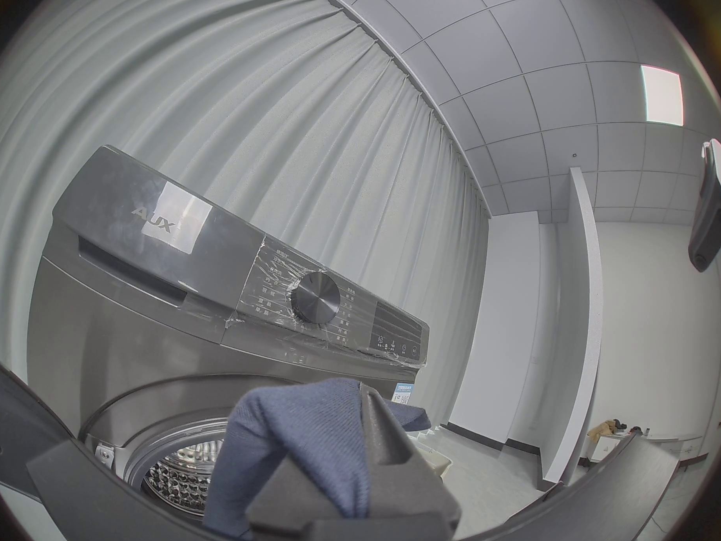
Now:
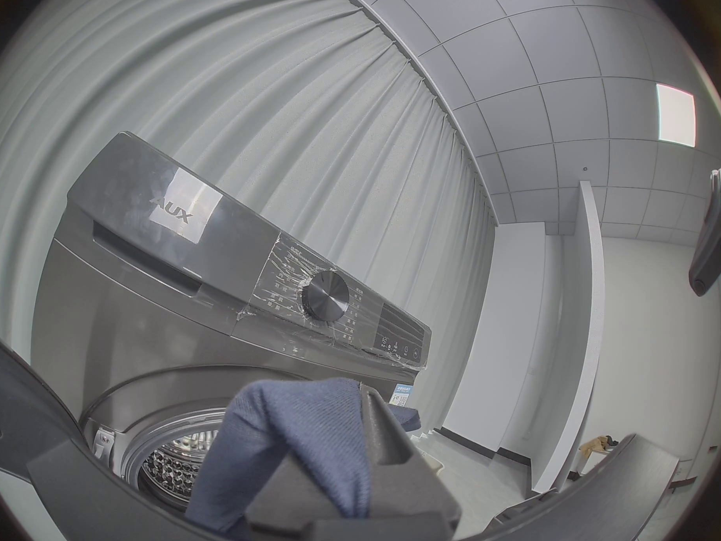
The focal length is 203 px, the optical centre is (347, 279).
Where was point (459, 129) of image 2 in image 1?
[446, 124]
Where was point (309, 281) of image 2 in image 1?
[298, 283]
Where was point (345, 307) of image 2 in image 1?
[336, 308]
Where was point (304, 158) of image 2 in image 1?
[291, 162]
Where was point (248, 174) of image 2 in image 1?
[236, 181]
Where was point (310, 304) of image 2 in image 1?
[299, 307]
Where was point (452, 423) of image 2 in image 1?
[458, 418]
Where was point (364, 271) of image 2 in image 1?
[359, 271]
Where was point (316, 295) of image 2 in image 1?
[306, 297]
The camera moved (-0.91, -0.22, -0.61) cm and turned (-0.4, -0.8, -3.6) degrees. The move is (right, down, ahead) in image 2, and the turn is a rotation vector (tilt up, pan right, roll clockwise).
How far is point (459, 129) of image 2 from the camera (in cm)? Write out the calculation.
Same point in image 1: (446, 124)
Lens distortion: too large to triangulate
Depth by eye ~ 163.9 cm
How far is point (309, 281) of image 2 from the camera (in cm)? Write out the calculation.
Same point in image 1: (298, 283)
Lens distortion: small
Without the rotation = (298, 283) rotated by (0.4, 0.8, 3.6) degrees = (301, 279)
Disparity in x = 301 - 309 = -8 px, too small to triangulate
Depth by eye ~ 22.6 cm
